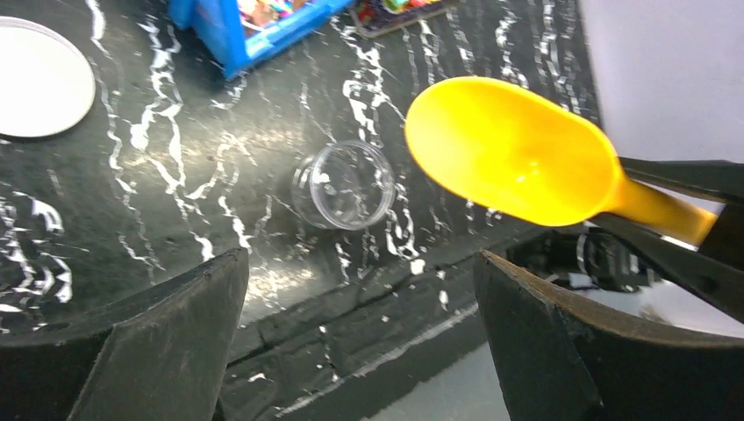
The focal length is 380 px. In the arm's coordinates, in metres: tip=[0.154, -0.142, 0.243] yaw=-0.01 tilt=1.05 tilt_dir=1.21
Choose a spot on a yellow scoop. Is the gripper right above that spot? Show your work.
Yellow scoop: pixel (510, 151)
Spot straight below the gripper: (231, 249)
Gap right in the picture ≈ 0.096 m
Gap up in the picture ≈ 0.057 m
Picture right, in the arm's axes = (cos(yaw), sin(yaw)) = (cos(-0.01), sin(-0.01)) = (1.000, -0.010)
Picture up, in the arm's axes = (-sin(yaw), cos(yaw)) = (0.010, 1.000)
Move = gap right · picture right + gap up · picture up = 0.096 · (1.000, -0.010) + 0.057 · (0.010, 1.000) = (0.097, 0.056) m
Goal = tip + move = (0.154, -0.142) + (0.097, 0.056) = (0.251, -0.086) m
Distance to move = √(0.097² + 0.056²) = 0.112 m
Lined up (within 0.02 m)? 0.112 ≥ 0.02, so no
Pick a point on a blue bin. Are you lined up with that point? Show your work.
Blue bin: pixel (298, 25)
Spot straight below the gripper: (231, 249)
Gap right in the picture ≈ 0.040 m
Gap up in the picture ≈ 0.199 m
Picture right, in the arm's axes = (cos(yaw), sin(yaw)) = (cos(-0.01), sin(-0.01)) = (1.000, -0.010)
Picture up, in the arm's axes = (-sin(yaw), cos(yaw)) = (0.010, 1.000)
Move = gap right · picture right + gap up · picture up = 0.040 · (1.000, -0.010) + 0.199 · (0.010, 1.000) = (0.042, 0.199) m
Goal = tip + move = (0.154, -0.142) + (0.042, 0.199) = (0.196, 0.057) m
Distance to move = √(0.042² + 0.199²) = 0.203 m
Lined up (within 0.02 m)? 0.203 ≥ 0.02, so no
